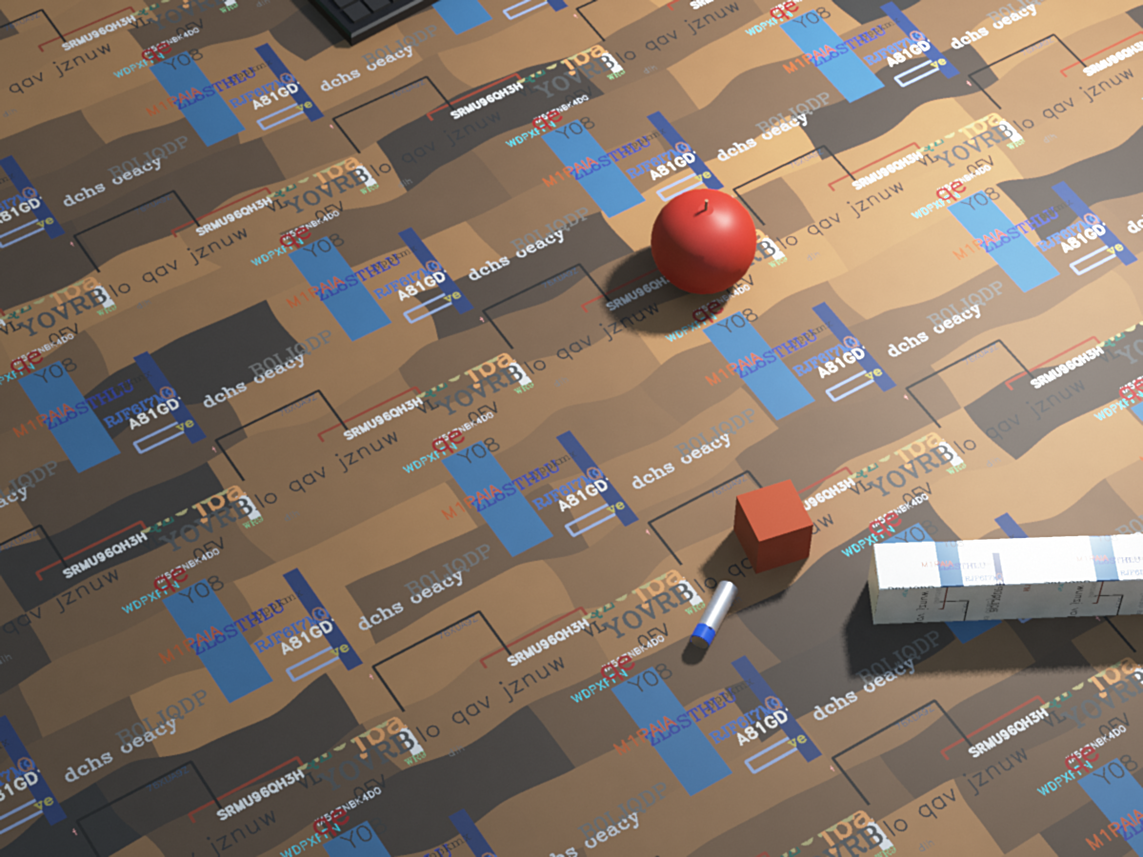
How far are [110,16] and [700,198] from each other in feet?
1.738

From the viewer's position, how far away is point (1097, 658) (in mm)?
2071

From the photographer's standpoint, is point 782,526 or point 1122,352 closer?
point 782,526

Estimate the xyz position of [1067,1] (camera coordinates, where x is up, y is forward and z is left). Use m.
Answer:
(0.345, 2.439, -0.400)

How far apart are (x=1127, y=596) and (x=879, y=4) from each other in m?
0.599

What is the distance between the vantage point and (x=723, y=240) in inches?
86.73

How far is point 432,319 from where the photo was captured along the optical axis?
2239 millimetres

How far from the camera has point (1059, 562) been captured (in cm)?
206.3

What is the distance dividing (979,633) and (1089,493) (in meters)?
0.147

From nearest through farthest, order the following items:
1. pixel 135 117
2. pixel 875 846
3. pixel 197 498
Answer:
1. pixel 875 846
2. pixel 197 498
3. pixel 135 117

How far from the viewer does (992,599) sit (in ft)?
6.780

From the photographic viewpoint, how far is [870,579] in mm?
2095

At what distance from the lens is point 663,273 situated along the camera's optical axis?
7.330 ft

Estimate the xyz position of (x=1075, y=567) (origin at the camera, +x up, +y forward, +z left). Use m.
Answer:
(-0.095, 2.061, -0.344)

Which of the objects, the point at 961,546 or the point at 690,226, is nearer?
the point at 961,546

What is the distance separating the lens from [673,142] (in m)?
2.345

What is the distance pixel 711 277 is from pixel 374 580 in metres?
0.341
